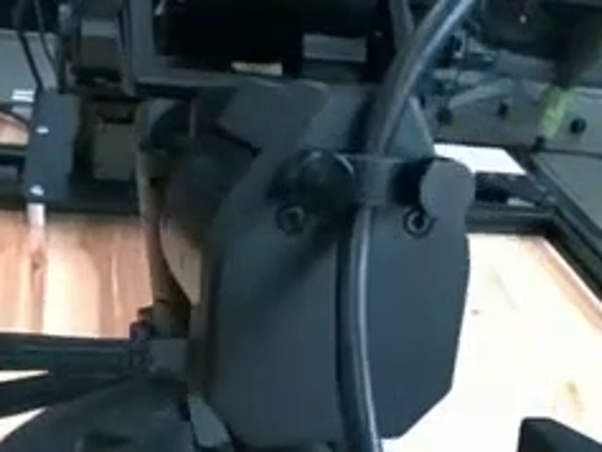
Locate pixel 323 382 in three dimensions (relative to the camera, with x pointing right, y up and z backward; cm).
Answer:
(0.5, -3.6, -18.5)

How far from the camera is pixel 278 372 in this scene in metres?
0.182

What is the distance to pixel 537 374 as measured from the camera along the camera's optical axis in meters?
0.521

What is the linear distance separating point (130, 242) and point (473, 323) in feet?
0.800

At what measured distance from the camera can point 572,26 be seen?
294.8 cm

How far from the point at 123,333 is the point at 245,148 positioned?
0.321m

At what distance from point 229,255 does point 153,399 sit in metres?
0.049

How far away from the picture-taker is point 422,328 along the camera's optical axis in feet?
0.624

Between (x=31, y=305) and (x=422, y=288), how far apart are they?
0.357 meters

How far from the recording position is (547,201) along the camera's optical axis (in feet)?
2.353

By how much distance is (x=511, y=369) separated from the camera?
519 mm

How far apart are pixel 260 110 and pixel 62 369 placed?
0.087 metres

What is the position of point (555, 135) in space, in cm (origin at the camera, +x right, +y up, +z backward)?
(104.1, 36.3, -342.8)

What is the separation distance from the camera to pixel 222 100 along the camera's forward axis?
7.52 inches

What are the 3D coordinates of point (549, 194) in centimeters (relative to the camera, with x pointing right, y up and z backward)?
(21.8, 2.7, -72.8)

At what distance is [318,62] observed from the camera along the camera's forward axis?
225 millimetres

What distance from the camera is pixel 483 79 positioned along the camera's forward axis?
3376 millimetres

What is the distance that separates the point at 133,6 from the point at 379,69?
67 mm
